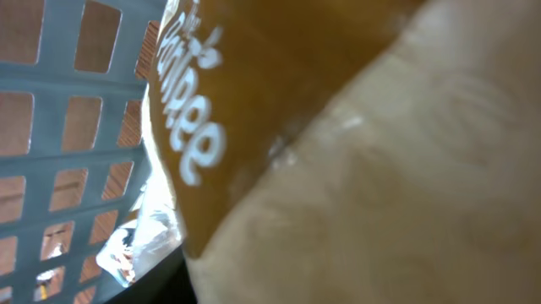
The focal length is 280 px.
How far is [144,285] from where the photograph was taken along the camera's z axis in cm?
6.0

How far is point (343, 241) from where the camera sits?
3.01 inches
